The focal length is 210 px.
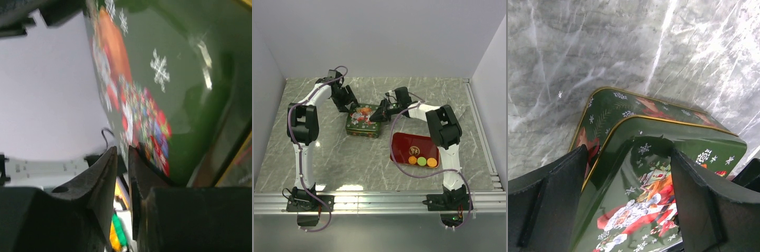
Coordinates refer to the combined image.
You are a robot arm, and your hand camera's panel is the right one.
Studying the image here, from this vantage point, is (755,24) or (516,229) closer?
(516,229)

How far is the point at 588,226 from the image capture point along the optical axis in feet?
0.497

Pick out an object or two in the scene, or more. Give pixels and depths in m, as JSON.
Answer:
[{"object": "tin", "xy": [647, 130], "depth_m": 0.127}]

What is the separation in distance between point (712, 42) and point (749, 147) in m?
0.296

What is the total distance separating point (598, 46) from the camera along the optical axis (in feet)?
0.455

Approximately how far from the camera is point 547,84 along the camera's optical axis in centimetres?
13.8

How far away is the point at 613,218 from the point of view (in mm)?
162

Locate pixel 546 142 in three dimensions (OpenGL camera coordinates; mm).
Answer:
(-70, -13, -166)

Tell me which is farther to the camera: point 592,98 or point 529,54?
point 592,98

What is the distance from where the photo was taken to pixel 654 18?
0.146m

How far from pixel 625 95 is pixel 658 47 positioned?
47 mm

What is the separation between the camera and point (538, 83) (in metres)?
0.135

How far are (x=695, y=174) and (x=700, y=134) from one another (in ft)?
0.241

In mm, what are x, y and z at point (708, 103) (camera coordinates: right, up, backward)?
(88, 26, -243)

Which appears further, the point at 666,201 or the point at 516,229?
the point at 666,201

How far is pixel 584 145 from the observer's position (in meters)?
0.147

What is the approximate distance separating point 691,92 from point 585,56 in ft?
0.396

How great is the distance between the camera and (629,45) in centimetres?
14.9
